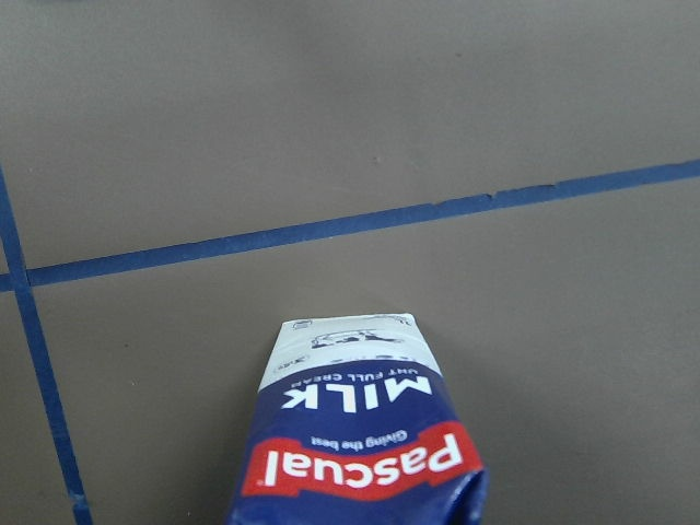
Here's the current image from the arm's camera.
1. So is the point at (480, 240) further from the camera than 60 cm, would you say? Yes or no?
No.
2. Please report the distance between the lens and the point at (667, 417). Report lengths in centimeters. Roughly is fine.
31 cm.
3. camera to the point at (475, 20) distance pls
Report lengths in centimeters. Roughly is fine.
27 cm.
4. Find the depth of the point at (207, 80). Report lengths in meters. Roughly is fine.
0.27 m.
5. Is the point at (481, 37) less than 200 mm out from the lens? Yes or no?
No.
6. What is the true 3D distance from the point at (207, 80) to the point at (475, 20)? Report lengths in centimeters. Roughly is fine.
15 cm.
